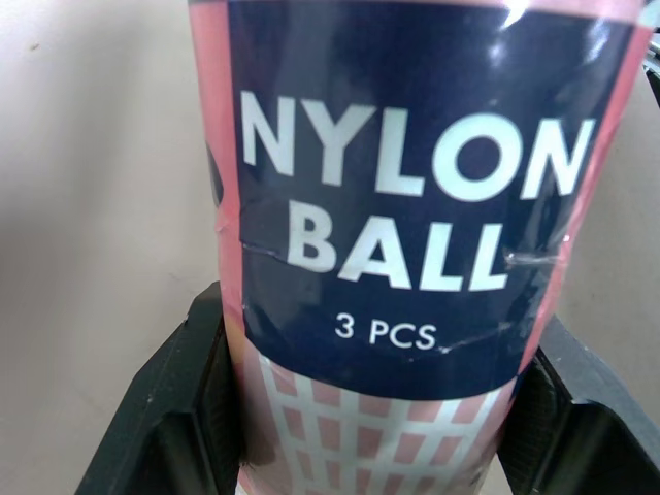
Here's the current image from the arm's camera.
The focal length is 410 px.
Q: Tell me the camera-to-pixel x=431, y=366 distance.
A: 5.6 centimetres
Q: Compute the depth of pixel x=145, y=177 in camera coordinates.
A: 14.6 centimetres
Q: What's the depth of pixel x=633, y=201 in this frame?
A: 15.5 centimetres
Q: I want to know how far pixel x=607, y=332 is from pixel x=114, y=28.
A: 22.4 centimetres
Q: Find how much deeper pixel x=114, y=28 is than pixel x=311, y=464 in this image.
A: 10.6 centimetres
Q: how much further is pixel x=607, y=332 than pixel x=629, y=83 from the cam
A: 8.2 centimetres
